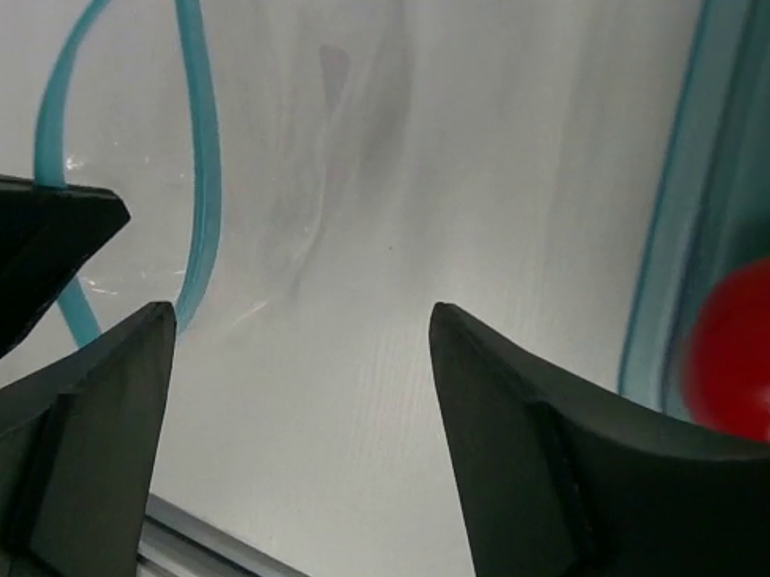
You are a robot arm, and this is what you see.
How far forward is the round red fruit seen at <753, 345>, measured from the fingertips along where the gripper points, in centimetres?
1.3
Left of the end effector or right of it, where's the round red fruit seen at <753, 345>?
right
